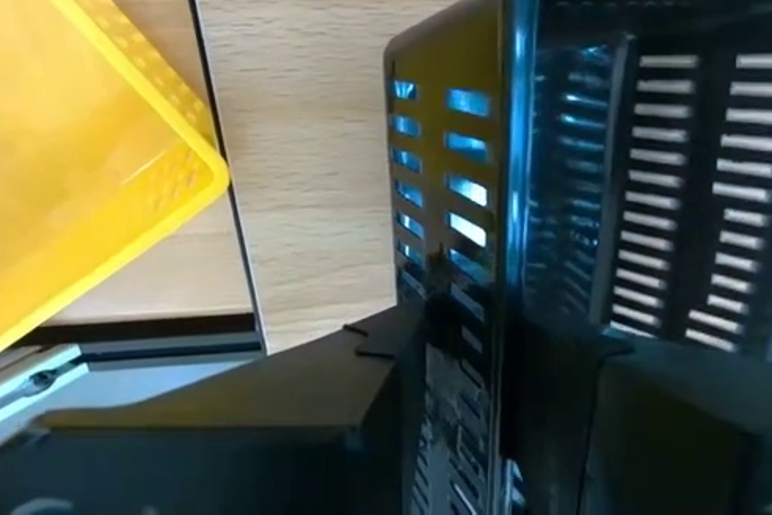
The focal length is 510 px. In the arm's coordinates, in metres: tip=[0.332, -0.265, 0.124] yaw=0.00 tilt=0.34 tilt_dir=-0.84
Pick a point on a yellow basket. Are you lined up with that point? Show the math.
Yellow basket: at (21, 154)
Where the gripper would land: (448, 325)
Offset right in the picture ≈ -0.134 m
Offset up in the picture ≈ -0.007 m (as if seen from straight overhead; perspective puts the point's pixel above the landing spot)
Picture right, in the arm's axes = (cos(yaw), sin(yaw)) = (cos(0.00), sin(0.00)) = (1.000, 0.000)
Picture up, in the arm's axes = (-sin(yaw), cos(yaw)) = (0.000, 1.000)
Move = offset right * picture right + offset up * picture up = -0.134 * (1.000, 0.000) + (-0.007) * (0.000, 1.000) = (-0.134, -0.007) m
New position = tip + move = (0.332, -0.265) + (-0.134, -0.007) = (0.198, -0.272) m
Distance to move = sqrt((-0.134)^2 + (-0.007)^2) = 0.134 m
Lined up (within 0.02 m)? 0.134 >= 0.02, so no
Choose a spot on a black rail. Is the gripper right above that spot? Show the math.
Black rail: at (156, 328)
Where the gripper would land: (448, 325)
Offset right in the picture ≈ -0.108 m
Offset up in the picture ≈ -0.105 m
Picture right, in the arm's axes = (cos(yaw), sin(yaw)) = (cos(0.00), sin(0.00)) = (1.000, 0.000)
Picture up, in the arm's axes = (-sin(yaw), cos(yaw)) = (0.000, 1.000)
Move = offset right * picture right + offset up * picture up = -0.108 * (1.000, 0.000) + (-0.105) * (0.000, 1.000) = (-0.108, -0.105) m
New position = tip + move = (0.332, -0.265) + (-0.108, -0.105) = (0.224, -0.370) m
Distance to move = sqrt((-0.108)^2 + (-0.105)^2) = 0.151 m
Lined up (within 0.02 m)? 0.151 >= 0.02, so no
